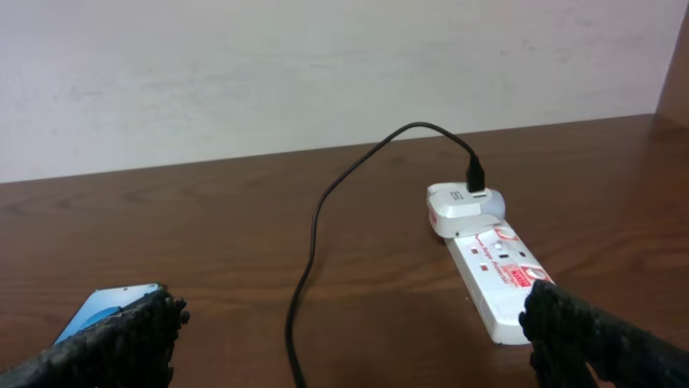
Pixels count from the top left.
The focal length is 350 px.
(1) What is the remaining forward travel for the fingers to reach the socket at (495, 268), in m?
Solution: Approximately 0.171 meters.
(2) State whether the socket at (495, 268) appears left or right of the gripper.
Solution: Right.
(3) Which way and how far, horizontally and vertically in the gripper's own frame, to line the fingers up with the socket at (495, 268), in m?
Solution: 0.130 meters right; 0.110 meters down.
